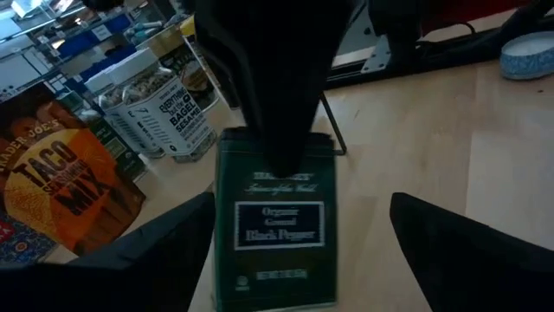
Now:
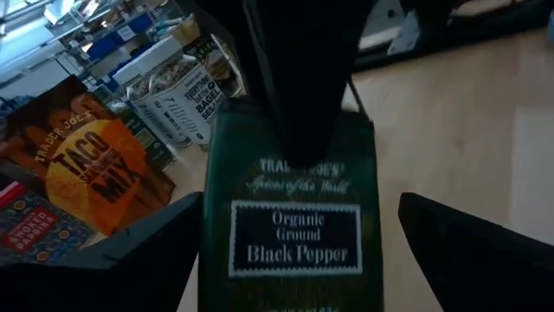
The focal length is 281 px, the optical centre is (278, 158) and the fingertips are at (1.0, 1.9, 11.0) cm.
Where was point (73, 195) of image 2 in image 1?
[34, 207]
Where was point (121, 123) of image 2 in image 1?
[91, 133]
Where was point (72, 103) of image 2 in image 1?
[38, 111]
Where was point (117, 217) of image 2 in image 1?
[82, 229]
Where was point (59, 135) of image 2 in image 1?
[22, 144]
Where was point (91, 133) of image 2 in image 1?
[57, 143]
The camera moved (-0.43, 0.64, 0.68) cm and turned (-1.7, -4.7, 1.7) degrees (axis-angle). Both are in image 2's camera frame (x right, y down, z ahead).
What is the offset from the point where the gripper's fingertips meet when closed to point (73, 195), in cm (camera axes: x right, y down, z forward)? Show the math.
Match in image 1: (34, 207)
Lens distortion: small
Without the rotation = (34, 207) rotated by (1.7, 4.7, -1.7) degrees = (74, 202)
Shift in y = 202 - 195 = 7 px, too small to triangulate
Depth by eye: about 20.5 cm
Right of the camera: about -15.2 cm
Down from the camera: about 2.7 cm
From the fingertips = (right, down, depth) - fingertips = (-15.2, 2.7, 20.5) - (1.0, 1.9, 11.0) = (-16.2, 0.8, 9.5) cm
Between the fingers? no
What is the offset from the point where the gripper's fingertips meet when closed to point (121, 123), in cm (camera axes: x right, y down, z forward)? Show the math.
Match in image 1: (91, 133)
Lens distortion: small
Without the rotation = (91, 133) rotated by (1.7, 4.7, -1.7) degrees = (121, 131)
Shift in y = 131 - 123 = 8 px, too small to triangulate
Depth by eye: about 23.5 cm
Right of the camera: about -13.3 cm
Down from the camera: about -3.0 cm
From the fingertips = (right, down, depth) - fingertips = (-13.3, -3.0, 23.5) - (1.0, 1.9, 11.0) = (-14.3, -4.9, 12.5) cm
Between the fingers? no
